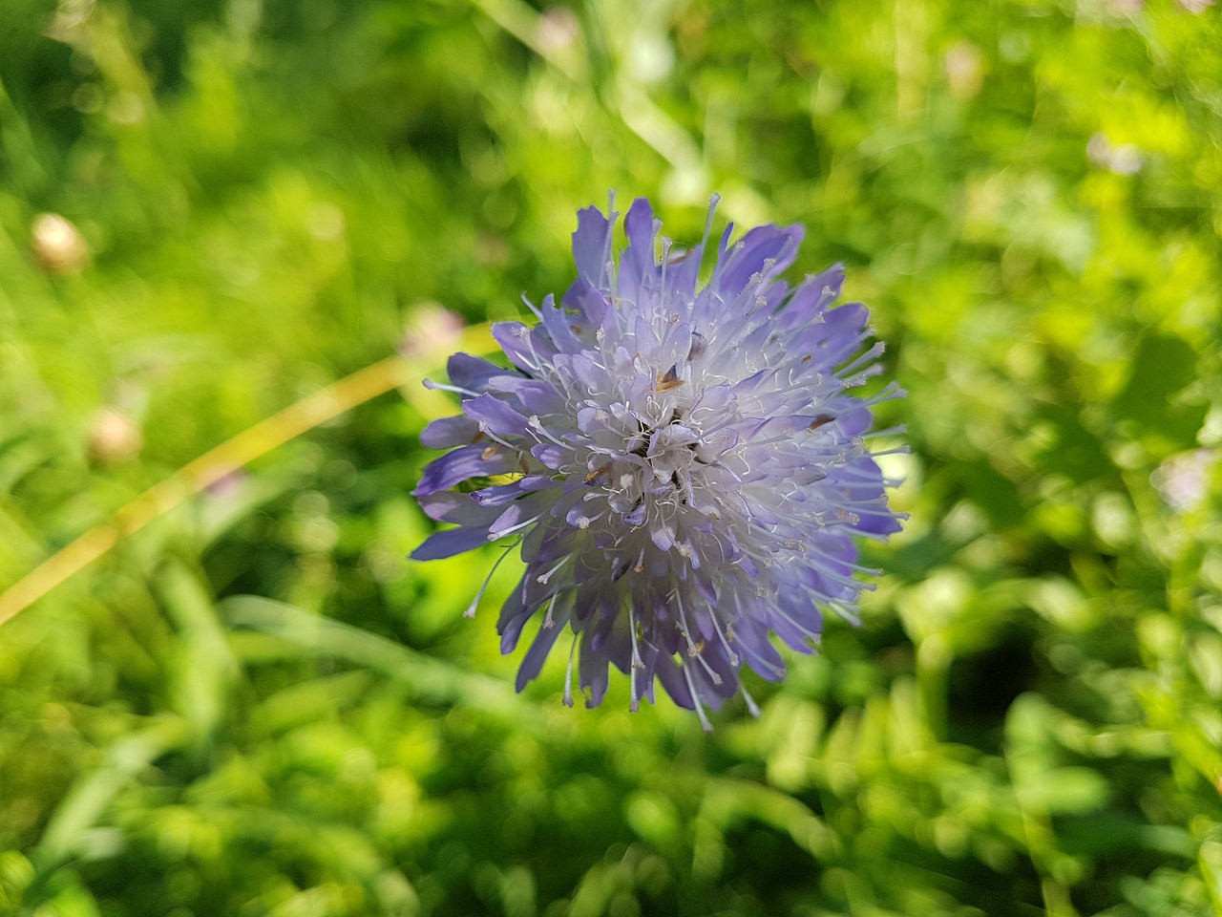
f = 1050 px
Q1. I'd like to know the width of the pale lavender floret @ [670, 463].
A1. 3.4 centimeters.

